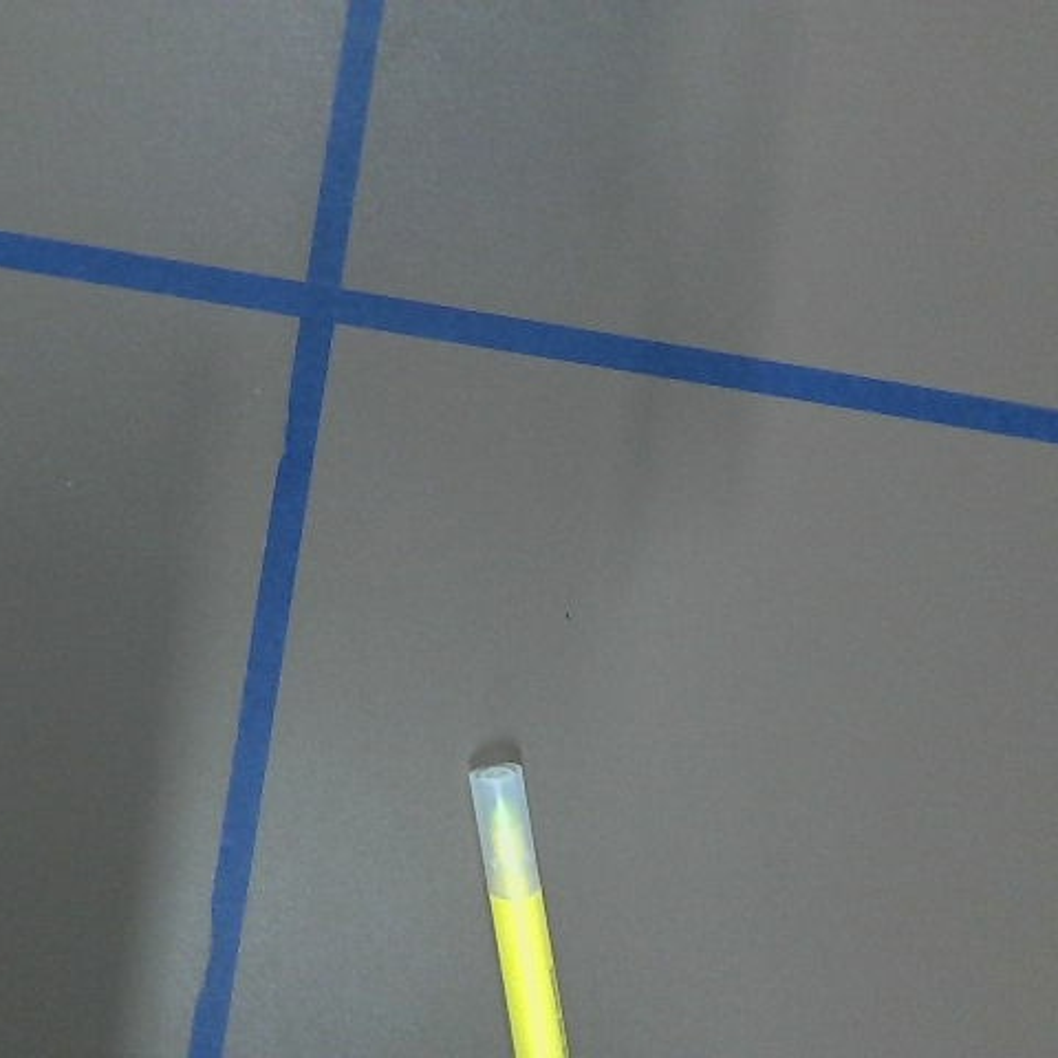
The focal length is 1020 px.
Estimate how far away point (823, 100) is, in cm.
29.8
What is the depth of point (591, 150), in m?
0.296
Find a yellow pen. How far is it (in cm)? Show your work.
Position in the image: (499, 787)
Opposite edges: (491, 917), (544, 908)
Size in pixels = sqrt((544 - 491)**2 + (917 - 908)**2) = 54 px
Real size ~ 1.6 cm
Distance from the camera = focal length * real size / size in pixels = 1020 * 1.6 / 54 = 30.2 cm
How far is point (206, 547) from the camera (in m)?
0.294
